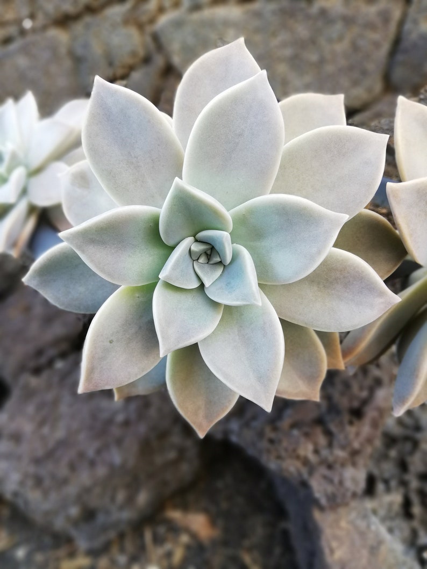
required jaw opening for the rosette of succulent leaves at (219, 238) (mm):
96
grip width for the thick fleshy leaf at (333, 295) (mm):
22
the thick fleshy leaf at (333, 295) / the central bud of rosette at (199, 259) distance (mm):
40
